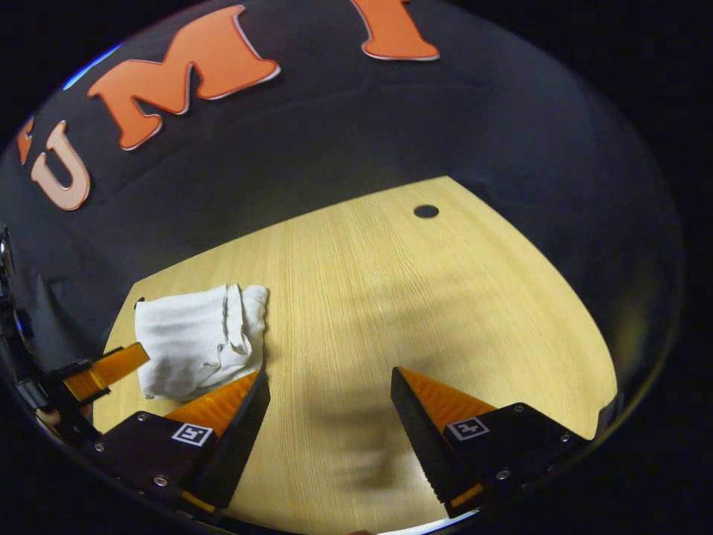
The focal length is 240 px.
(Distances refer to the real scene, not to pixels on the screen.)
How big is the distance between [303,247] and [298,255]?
1.15 inches

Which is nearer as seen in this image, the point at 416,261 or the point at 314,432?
the point at 314,432

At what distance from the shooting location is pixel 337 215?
20.93 inches

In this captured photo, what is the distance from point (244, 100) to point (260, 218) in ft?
1.107

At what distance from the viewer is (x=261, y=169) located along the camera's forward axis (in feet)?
1.487

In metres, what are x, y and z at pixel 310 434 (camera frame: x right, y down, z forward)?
(-0.044, 0.212, 0.201)

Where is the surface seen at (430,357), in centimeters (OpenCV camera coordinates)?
(8.9, 11.6, 25.0)

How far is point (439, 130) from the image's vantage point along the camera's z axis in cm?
45.5

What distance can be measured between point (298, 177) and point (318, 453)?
22.42 inches

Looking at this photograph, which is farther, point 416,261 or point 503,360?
point 416,261

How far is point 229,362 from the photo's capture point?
24.8cm

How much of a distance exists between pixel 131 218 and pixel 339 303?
61.1 cm

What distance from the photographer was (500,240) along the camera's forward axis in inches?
14.08

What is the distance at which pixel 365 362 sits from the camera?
10.33 inches

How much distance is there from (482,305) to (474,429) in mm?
246

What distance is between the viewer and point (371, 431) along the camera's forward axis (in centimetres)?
19.7

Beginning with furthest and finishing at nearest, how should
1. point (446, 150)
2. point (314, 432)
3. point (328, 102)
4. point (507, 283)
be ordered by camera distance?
point (446, 150)
point (328, 102)
point (507, 283)
point (314, 432)

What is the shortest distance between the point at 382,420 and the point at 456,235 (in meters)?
0.342

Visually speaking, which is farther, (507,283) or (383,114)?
(383,114)

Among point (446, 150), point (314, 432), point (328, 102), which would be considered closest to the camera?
point (314, 432)

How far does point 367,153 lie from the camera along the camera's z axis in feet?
1.588

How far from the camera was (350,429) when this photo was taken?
201 millimetres

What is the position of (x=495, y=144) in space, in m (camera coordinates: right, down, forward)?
(0.363, -0.345, 0.444)
